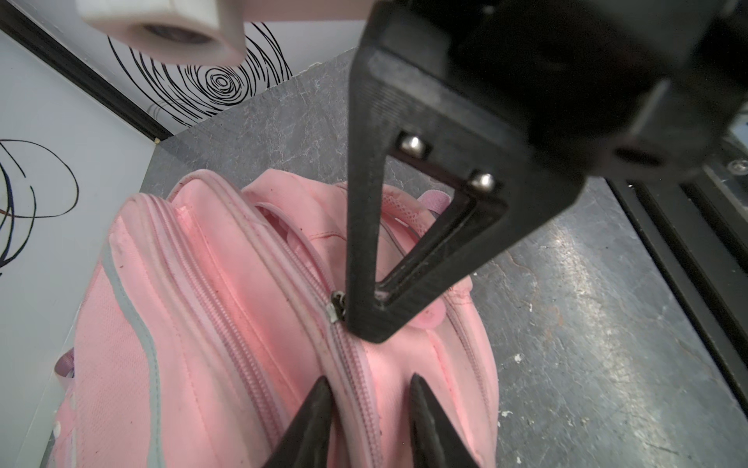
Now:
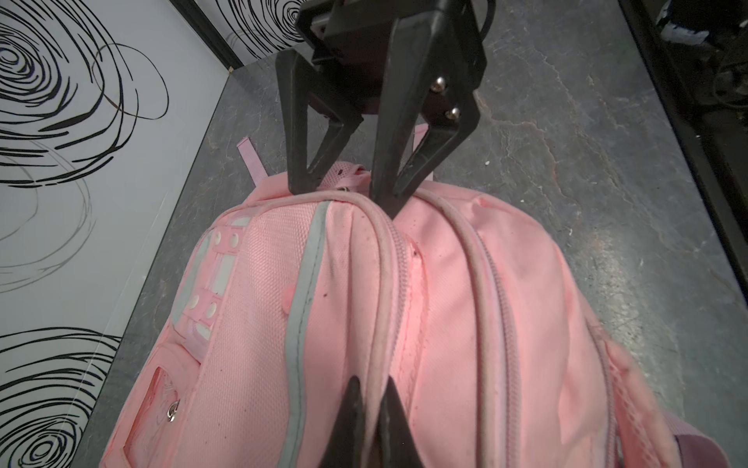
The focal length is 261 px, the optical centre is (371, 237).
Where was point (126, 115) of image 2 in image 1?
[19, 219]
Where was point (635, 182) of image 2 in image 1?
[583, 243]
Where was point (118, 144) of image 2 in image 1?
[8, 256]
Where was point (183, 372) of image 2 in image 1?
out of view
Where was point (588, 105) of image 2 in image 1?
hidden
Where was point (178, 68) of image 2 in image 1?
[88, 152]
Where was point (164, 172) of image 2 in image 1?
[78, 273]
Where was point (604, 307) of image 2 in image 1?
[583, 400]
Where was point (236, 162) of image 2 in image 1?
hidden
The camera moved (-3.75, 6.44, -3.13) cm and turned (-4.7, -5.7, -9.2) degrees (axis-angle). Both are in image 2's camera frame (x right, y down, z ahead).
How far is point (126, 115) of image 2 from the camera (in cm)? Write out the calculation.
In image 1: (19, 219)
Lens distortion: small
With the camera's turn undone = (19, 219) rotated by (4.7, 5.7, 9.2) degrees = (87, 152)
Shift in x = 87 - 126 = -39 px
Pixels from centre = 87 - 371 = -284 px
Depth = (focal length * move right - pixels from centre * move ahead) / shift = (261 * (-3.75) - (-284) * (-3.13)) / (-39) = (-978.75 - 888.92) / (-39) = -1867.67 / (-39) = 47.9 cm
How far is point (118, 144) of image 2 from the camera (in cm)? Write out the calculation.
In image 1: (8, 256)
Lens distortion: small
With the camera's turn undone = (8, 256) rotated by (4.7, 5.7, 9.2) degrees = (76, 184)
Shift in x = 76 - 118 = -42 px
Pixels from centre = 76 - 371 = -295 px
Depth = (focal length * move right - pixels from centre * move ahead) / shift = (261 * (-3.75) - (-295) * (-3.13)) / (-42) = (-978.75 - 923.35) / (-42) = -1902.1 / (-42) = 45.3 cm
